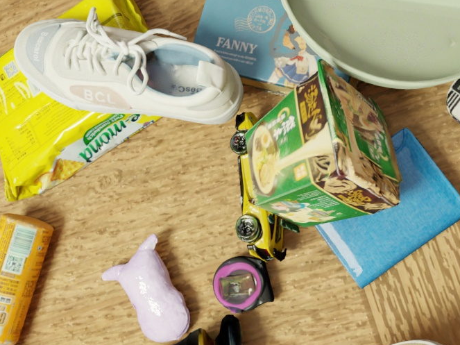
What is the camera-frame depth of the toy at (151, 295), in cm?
67.2
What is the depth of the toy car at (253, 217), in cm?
63.7
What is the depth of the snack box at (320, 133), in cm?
57.9
